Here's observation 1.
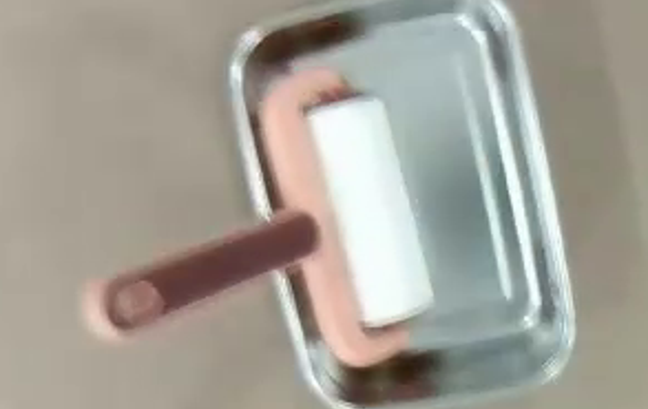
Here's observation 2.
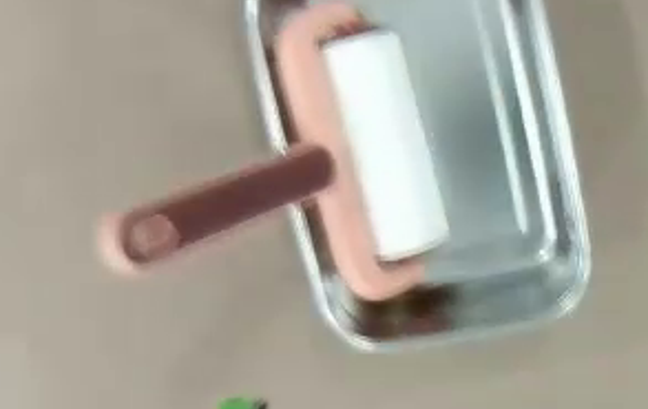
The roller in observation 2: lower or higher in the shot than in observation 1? higher
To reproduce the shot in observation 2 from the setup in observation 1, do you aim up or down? down
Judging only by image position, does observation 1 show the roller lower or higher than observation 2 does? lower
